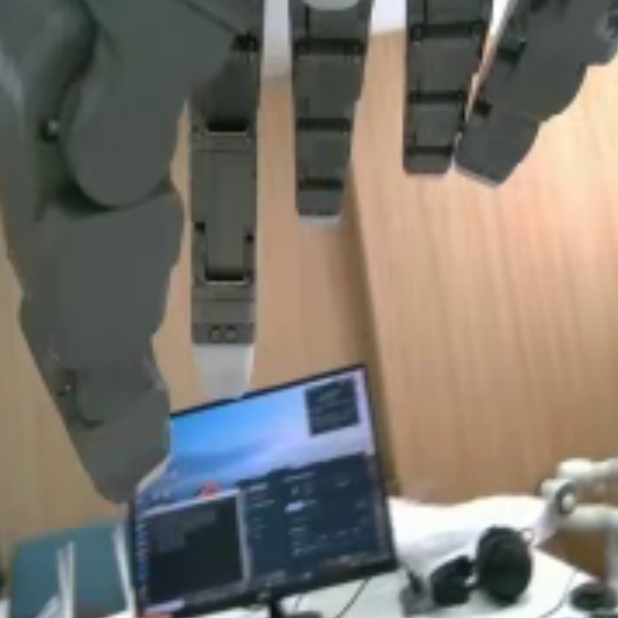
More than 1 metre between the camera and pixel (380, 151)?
yes
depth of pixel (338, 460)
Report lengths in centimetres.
Roughly 98.6 centimetres.
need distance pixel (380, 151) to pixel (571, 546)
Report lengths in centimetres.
About 194.3 centimetres.
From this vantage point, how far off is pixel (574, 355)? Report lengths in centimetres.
That's 271.3 centimetres.
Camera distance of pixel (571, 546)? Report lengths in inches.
It's 100.6 inches away.
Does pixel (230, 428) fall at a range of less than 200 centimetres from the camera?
yes
